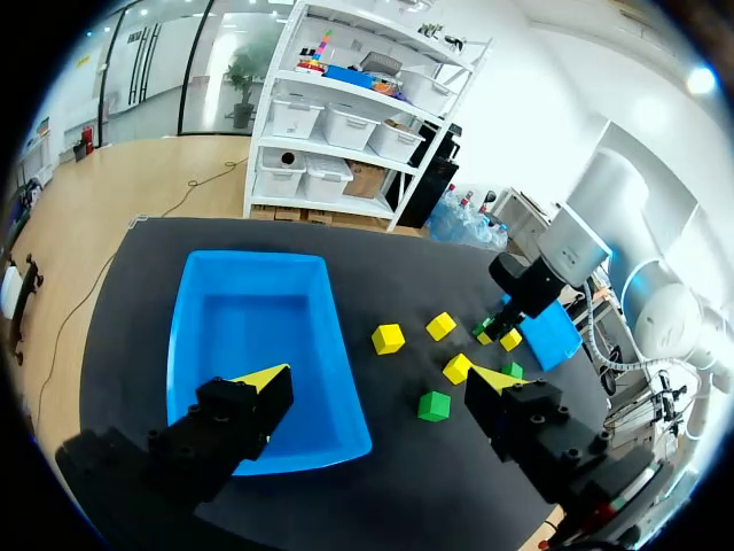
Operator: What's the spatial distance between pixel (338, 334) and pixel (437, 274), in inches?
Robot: Roughly 12.3 in
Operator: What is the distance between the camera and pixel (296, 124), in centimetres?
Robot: Roughly 110.3 cm
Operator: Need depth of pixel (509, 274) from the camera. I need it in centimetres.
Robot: Roughly 33.0 cm
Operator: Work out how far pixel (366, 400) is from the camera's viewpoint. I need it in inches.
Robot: Roughly 10.5 in
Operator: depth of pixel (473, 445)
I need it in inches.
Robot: Roughly 10.5 in
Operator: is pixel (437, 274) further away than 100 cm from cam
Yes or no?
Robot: No
